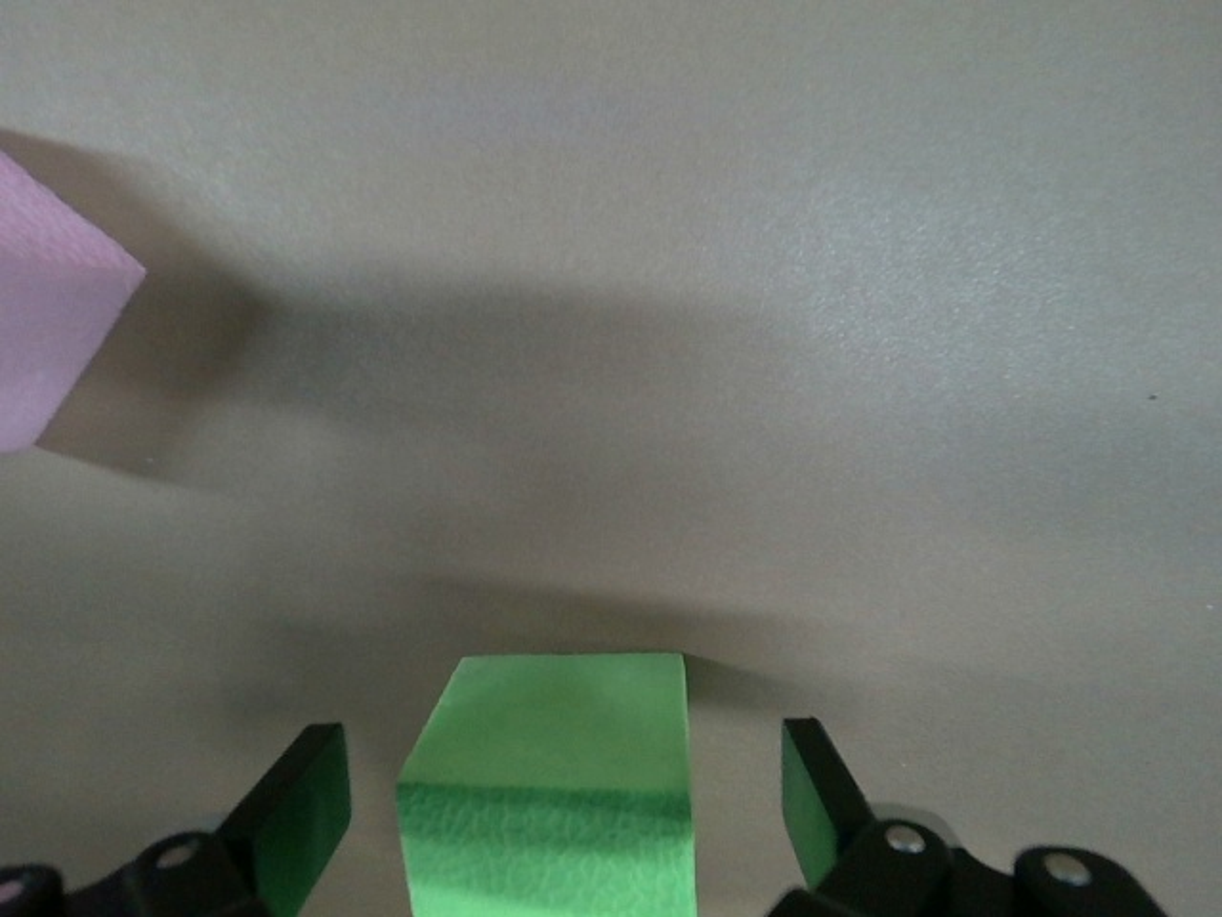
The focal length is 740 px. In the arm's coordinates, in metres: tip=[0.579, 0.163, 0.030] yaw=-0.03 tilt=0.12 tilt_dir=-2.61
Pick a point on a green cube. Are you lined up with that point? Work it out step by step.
Green cube: pixel (550, 784)
Going straight down, the gripper lands at: (567, 730)
Error right in the picture ≈ 0.002 m
Error up in the picture ≈ 0.006 m (measured in the arm's xy plane; from this camera angle, the point appears below the landing spot)
Picture right, in the arm's axes = (cos(yaw), sin(yaw)) = (cos(-0.03), sin(-0.03)) = (1.000, -0.030)
Picture up, in the arm's axes = (-sin(yaw), cos(yaw)) = (0.030, 1.000)
Move = error right · picture right + error up · picture up = 0.002 · (1.000, -0.030) + 0.006 · (0.030, 1.000) = (0.002, 0.006) m
Goal = tip + move = (0.579, 0.163) + (0.002, 0.006) = (0.581, 0.169) m
Length of the move = √(0.002² + 0.006²) = 0.006 m
Lined up (within 0.02 m)? 0.006 < 0.02, so yes
